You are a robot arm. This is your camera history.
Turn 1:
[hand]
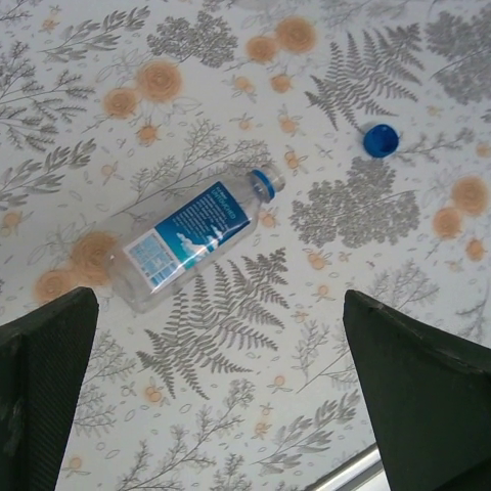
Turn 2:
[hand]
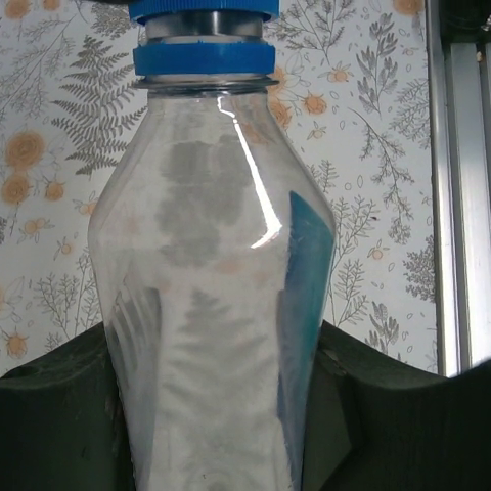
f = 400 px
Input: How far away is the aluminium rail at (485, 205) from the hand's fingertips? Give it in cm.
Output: 28.7 centimeters
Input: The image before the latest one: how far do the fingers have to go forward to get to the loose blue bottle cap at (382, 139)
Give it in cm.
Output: 24.7 centimeters
